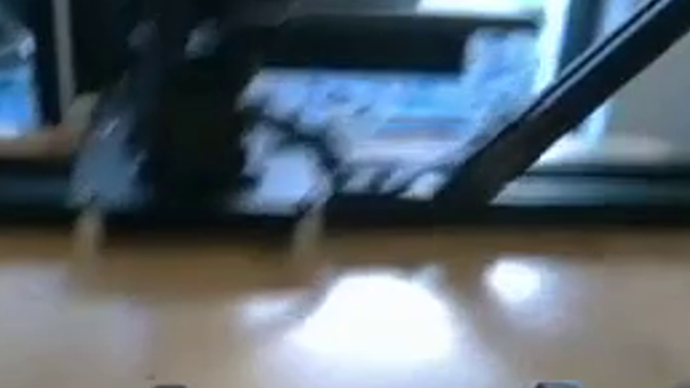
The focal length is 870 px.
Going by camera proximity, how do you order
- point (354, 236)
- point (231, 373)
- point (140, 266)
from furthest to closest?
point (354, 236) > point (140, 266) > point (231, 373)

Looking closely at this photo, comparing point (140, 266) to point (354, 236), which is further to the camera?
point (354, 236)

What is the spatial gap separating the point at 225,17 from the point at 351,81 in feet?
1.26

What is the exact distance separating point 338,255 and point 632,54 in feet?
0.58

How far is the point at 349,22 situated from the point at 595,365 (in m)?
0.47

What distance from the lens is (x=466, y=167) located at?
462mm

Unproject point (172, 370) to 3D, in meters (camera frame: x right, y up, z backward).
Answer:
(-0.063, -0.064, -0.309)

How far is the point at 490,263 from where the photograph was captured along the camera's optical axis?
1.389 ft

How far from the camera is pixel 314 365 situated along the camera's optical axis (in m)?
0.32

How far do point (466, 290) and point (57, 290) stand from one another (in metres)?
0.18

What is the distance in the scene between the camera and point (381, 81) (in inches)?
30.60

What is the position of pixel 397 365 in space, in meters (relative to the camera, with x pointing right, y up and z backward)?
(0.020, -0.066, -0.330)

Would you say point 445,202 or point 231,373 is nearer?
point 231,373

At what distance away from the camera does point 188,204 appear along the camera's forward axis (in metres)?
0.41

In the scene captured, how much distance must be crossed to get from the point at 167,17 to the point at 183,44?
1.4 centimetres

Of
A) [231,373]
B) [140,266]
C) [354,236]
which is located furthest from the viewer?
[354,236]

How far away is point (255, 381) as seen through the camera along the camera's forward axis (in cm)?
30.7

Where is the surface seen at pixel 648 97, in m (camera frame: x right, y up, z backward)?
(0.575, 0.179, -1.708)

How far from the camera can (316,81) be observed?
77.2cm

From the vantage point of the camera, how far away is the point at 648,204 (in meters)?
0.48

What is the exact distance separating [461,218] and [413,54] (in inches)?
13.43

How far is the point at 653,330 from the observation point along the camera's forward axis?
0.38 m
